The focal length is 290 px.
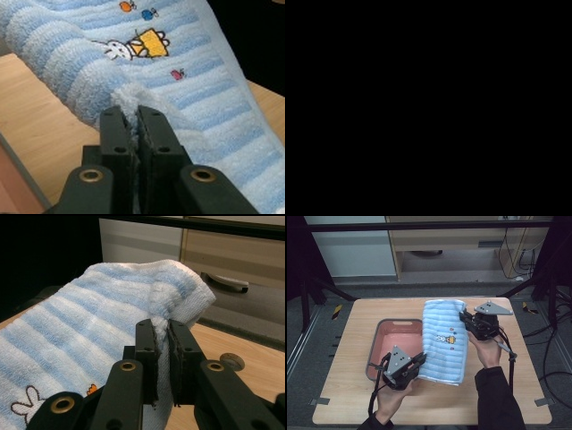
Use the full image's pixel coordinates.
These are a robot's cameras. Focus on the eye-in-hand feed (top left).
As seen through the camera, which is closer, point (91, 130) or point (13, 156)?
point (13, 156)

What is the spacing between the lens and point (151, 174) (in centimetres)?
8.0

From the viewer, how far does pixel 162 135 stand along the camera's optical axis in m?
0.09

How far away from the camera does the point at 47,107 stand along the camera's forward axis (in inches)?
16.52

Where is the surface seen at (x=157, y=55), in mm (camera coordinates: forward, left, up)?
(189, -9, 33)

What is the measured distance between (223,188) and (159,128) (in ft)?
0.10

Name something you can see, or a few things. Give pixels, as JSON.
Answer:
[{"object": "towel", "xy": [163, 55]}]

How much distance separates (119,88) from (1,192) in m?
0.25

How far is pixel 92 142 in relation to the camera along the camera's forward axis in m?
0.37

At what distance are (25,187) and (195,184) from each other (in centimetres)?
18.8

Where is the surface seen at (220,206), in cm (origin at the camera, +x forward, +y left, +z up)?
(6.3, -1.6, -2.1)

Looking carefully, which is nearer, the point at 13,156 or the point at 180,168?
the point at 180,168

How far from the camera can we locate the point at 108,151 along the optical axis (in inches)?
3.05

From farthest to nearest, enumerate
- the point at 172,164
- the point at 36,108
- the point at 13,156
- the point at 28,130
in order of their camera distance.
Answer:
the point at 36,108 → the point at 28,130 → the point at 13,156 → the point at 172,164

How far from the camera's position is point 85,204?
2.32 inches

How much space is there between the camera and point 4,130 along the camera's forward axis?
37.0cm

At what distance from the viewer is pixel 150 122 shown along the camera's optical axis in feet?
0.31
